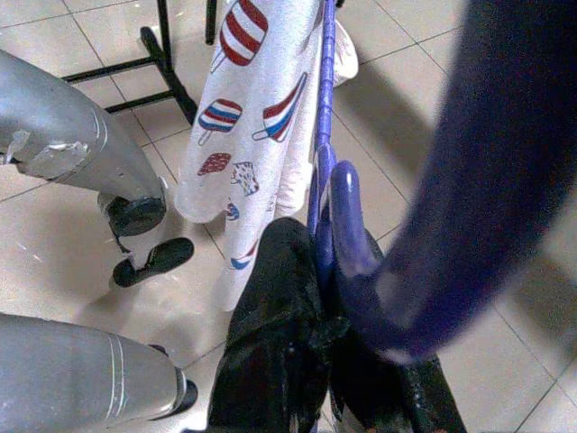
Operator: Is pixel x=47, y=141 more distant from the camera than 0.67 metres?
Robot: no
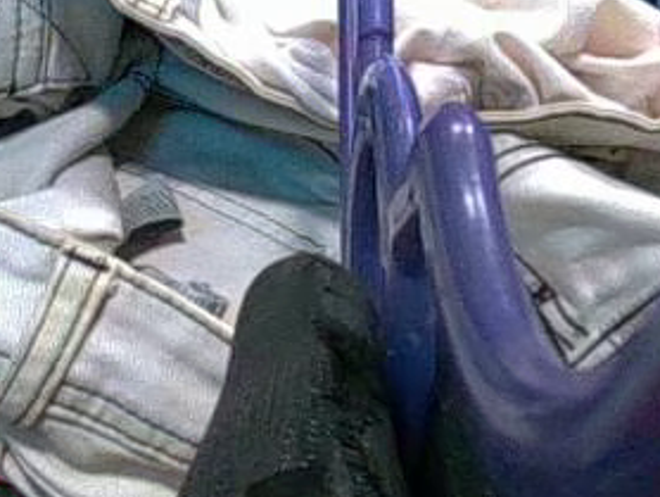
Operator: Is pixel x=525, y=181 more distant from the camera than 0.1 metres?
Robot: yes
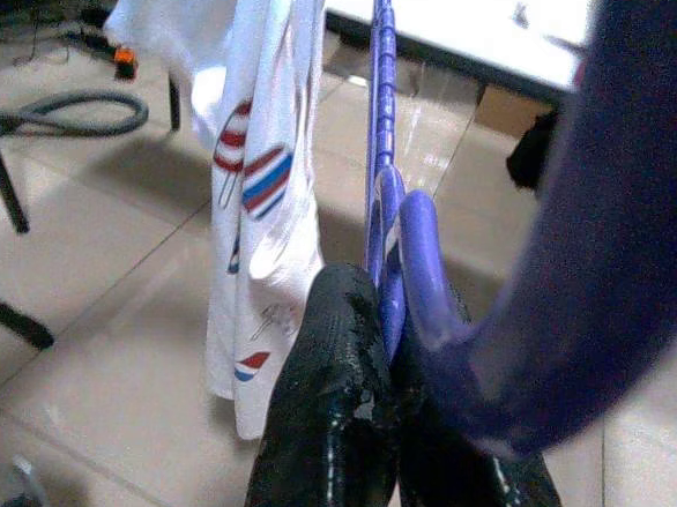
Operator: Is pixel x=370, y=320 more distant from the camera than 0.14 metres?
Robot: no
